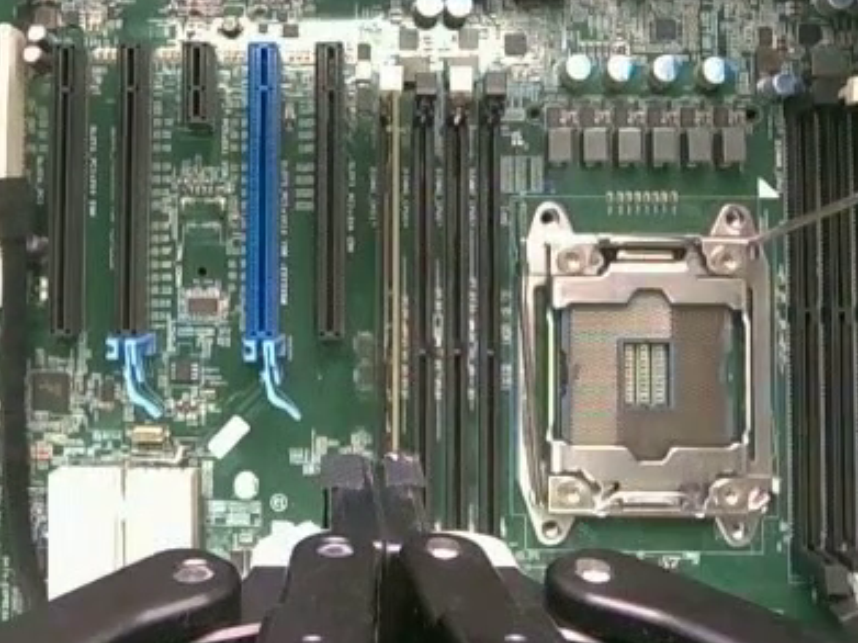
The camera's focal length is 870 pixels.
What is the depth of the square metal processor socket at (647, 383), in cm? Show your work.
Physical size ≈ 8.4 cm
Edge pixels: (646, 515), (649, 234)
Size in pixels = √((649 − 646)² + (515 − 234)²) = 281 px
Depth = focal length × physical size ÷ size in pixels = 870 × 8.4 ÷ 281 = 26.0 cm
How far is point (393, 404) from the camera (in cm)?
26.1
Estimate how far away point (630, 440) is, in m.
0.259
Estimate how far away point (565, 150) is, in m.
0.260
